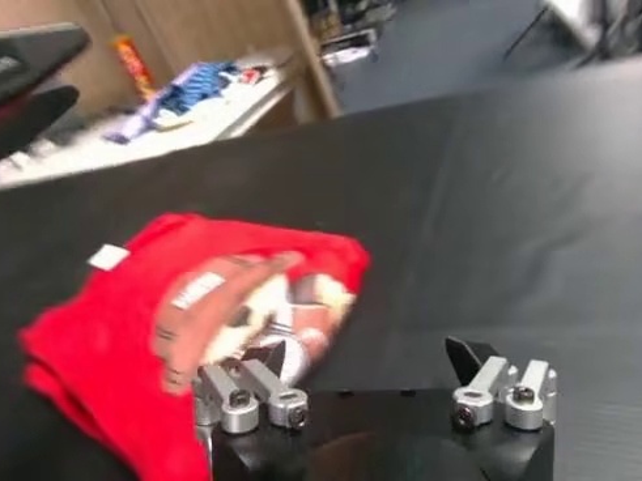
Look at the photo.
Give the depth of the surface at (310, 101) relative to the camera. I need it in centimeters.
Approximately 125.0 cm.

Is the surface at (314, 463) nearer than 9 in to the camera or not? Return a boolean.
true

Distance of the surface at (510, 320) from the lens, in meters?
0.277 m or so.

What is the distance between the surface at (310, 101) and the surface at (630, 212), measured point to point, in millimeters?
Close to 1028 mm.

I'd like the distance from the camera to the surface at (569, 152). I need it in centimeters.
Roughly 43.9 cm.

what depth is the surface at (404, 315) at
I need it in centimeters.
Around 30.8 cm.

